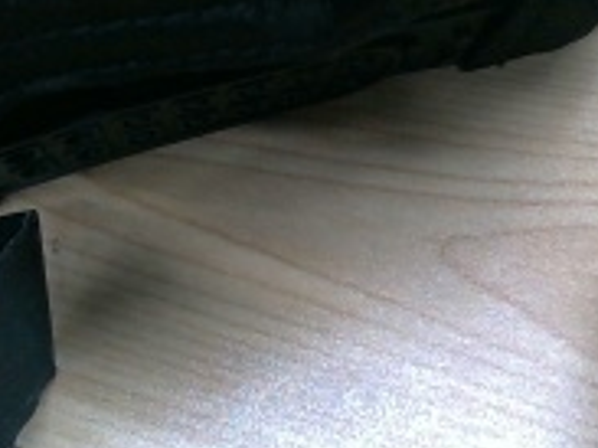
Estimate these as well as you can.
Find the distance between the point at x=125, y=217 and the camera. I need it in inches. ~5 in.
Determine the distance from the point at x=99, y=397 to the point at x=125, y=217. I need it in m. ~0.03 m.
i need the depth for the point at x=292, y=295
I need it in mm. ~113 mm.
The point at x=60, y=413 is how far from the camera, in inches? ~4 in.
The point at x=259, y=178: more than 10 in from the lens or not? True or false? False.
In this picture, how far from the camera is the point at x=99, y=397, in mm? ~106 mm.
